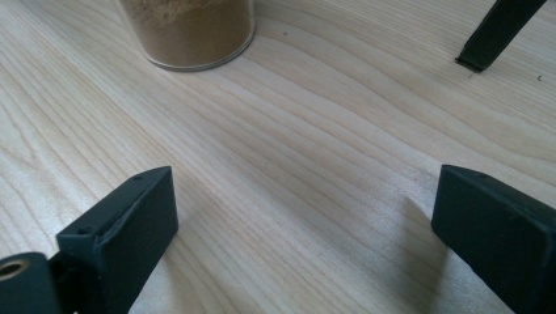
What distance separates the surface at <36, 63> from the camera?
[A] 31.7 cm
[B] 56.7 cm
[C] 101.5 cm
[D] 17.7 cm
D
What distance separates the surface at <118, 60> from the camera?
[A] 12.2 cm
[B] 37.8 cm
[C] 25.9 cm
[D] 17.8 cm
D
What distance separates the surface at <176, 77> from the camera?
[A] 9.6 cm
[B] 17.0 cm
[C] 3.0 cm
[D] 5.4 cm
B
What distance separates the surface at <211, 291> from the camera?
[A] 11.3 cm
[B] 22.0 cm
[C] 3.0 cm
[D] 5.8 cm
A
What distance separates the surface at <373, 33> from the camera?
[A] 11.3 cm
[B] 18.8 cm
B
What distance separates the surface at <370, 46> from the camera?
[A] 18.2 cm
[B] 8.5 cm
A
